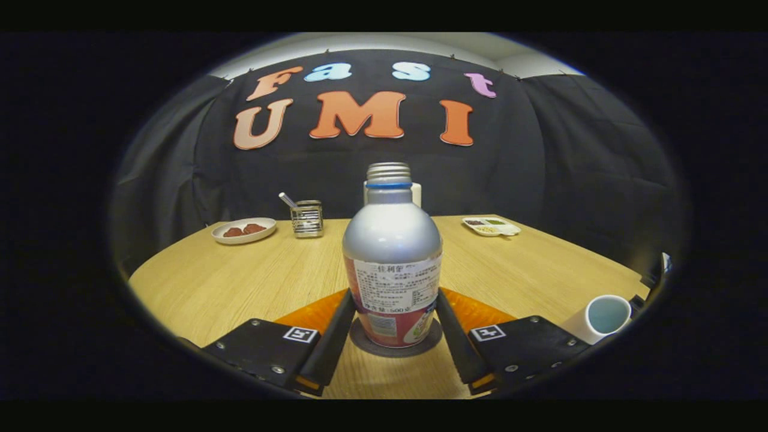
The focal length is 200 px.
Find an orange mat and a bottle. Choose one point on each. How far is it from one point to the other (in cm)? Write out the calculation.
Orange mat: at (480, 312), depth ≈ 9.6 cm
Bottle: at (393, 264), depth ≈ 9.9 cm
Offset in the image plane ≈ 6.3 cm
Depth offset = 9.9 − 9.6 = 0.3 cm
Distance = √(offset in the image plane² + depth offset²) = √(6.3² + 0.3²) = 6.3 cm
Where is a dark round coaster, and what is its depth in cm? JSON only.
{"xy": [366, 343], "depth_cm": 13.7}
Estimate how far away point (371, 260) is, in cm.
10.1
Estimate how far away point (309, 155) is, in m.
0.606
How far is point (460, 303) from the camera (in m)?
0.111
